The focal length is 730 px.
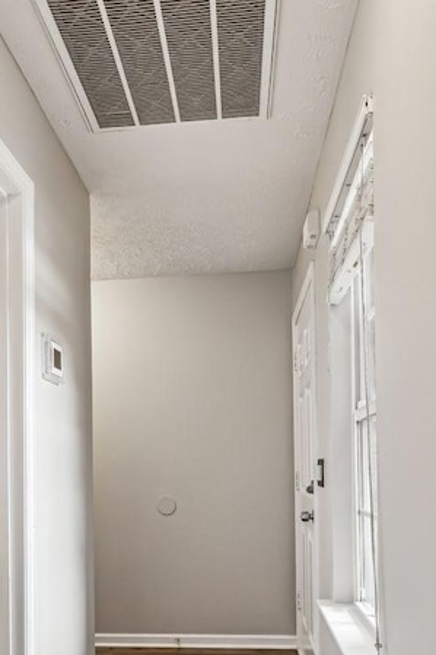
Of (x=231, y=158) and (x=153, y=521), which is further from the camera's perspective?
(x=153, y=521)

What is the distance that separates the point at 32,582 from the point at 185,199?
6.70 feet

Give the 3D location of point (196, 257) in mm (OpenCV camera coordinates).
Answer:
(-137, -401, 4578)

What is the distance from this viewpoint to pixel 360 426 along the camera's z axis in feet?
8.31

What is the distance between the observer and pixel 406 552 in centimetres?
147

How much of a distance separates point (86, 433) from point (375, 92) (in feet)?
6.55

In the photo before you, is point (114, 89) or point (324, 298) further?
point (324, 298)

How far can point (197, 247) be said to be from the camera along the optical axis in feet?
14.4

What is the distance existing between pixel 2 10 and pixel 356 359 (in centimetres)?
159

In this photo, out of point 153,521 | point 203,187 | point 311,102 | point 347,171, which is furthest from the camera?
point 153,521

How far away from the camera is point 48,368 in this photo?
264 cm

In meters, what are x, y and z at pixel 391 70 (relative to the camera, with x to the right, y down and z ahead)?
(0.37, -0.53, 1.71)

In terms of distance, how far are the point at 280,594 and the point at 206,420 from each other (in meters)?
1.23

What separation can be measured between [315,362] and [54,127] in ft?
4.67

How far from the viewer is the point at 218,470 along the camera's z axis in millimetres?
4736

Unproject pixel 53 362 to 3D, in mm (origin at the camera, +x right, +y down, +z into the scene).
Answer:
(-609, 134, 2698)

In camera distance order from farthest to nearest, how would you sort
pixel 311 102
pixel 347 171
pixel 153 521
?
1. pixel 153 521
2. pixel 311 102
3. pixel 347 171

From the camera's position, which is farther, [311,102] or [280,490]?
[280,490]

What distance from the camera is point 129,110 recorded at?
2.77 metres

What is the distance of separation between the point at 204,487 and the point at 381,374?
311 centimetres

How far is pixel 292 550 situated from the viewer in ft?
15.1

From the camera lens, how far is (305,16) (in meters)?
2.31

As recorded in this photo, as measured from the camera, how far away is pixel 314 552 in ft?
11.1
